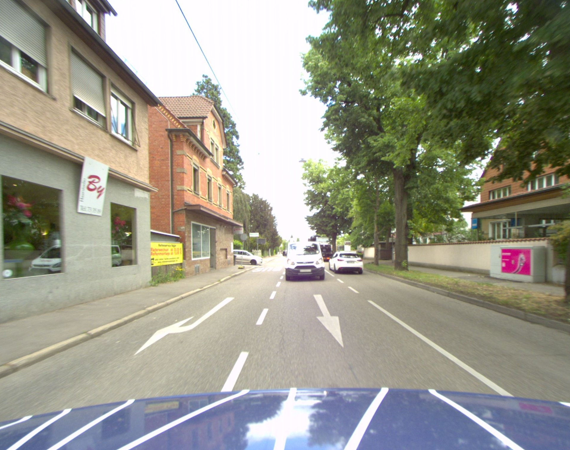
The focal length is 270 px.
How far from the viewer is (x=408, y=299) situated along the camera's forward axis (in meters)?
8.69

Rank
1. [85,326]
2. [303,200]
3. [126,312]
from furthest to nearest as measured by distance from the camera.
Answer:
1. [303,200]
2. [126,312]
3. [85,326]

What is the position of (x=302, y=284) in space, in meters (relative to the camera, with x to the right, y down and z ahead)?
(0.79, 2.78, 12.29)

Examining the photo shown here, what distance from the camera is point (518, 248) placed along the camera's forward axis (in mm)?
11281

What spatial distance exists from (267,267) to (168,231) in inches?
533

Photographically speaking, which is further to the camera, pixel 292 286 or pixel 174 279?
pixel 174 279

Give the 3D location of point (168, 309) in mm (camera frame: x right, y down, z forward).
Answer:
(-3449, 2517, 7920)

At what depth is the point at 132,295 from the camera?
31.1 ft

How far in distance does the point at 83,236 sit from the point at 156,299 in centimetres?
276

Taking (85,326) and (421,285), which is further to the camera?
(421,285)

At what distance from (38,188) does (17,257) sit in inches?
62.5

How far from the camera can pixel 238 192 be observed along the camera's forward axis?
120 ft

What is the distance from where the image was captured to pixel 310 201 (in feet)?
150

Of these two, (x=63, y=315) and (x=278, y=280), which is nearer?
(x=63, y=315)

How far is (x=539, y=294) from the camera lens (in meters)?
8.60

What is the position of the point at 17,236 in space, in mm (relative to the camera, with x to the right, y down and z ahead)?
(-5897, 282, 6166)

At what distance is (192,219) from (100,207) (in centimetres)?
702

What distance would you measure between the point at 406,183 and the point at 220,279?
39.2 ft

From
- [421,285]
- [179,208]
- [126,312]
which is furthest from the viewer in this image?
[179,208]

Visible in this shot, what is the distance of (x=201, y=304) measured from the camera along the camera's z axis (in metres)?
8.54

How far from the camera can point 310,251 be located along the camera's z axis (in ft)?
50.5

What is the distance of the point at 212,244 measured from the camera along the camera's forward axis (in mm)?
19779

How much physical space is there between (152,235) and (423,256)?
63.3 ft
